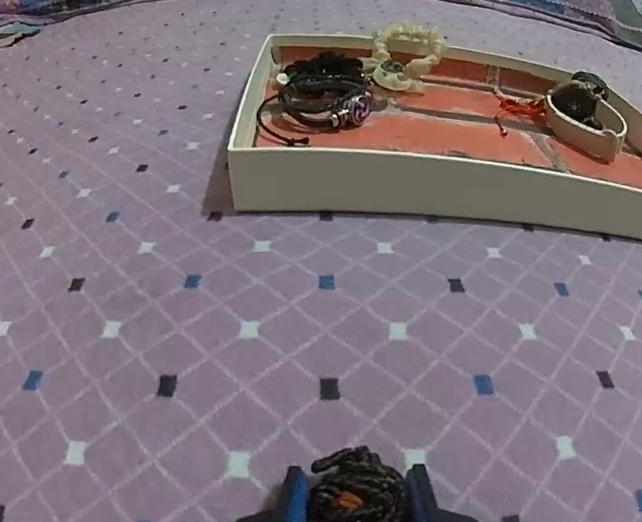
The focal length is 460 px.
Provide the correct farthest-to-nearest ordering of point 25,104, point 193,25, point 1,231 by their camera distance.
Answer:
1. point 193,25
2. point 25,104
3. point 1,231

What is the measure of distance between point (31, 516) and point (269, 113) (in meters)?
0.282

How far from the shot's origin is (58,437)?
0.412 feet

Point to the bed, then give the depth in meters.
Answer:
[428, 315], 0.174 meters

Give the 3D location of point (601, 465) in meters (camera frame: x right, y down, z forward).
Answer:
(0.094, 0.065, 0.123)

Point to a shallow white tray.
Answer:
(473, 187)

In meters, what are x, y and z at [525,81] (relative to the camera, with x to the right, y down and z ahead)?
(0.194, -0.187, 0.405)

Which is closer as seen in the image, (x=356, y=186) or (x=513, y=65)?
(x=356, y=186)

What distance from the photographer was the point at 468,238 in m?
0.215

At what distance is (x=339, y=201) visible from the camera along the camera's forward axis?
8.71 inches

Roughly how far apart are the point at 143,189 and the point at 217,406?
14.9cm

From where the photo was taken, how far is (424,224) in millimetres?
222

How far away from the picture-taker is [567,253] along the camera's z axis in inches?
8.40

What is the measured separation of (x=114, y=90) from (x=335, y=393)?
37.5 cm

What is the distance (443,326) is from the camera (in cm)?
16.9

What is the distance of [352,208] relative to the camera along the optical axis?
0.225 m

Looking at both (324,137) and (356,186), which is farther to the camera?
(324,137)

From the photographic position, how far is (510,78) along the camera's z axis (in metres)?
0.405

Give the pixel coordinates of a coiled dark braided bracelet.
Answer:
[361, 511]

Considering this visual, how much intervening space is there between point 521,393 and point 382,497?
72mm
